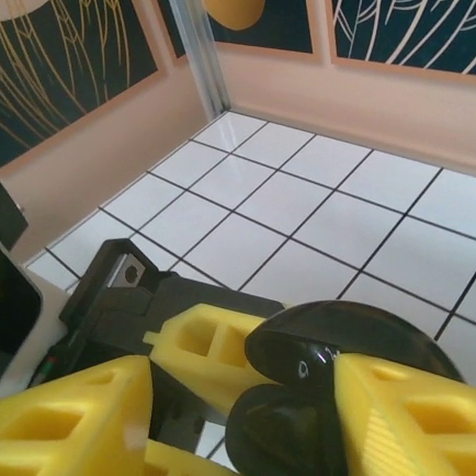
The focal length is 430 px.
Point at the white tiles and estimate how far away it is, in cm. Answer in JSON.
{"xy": [367, 214], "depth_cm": 53.4}
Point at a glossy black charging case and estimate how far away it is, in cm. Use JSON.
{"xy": [346, 350], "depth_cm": 8.8}
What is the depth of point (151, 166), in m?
0.736
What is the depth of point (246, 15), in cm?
68.5
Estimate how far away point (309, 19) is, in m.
0.605
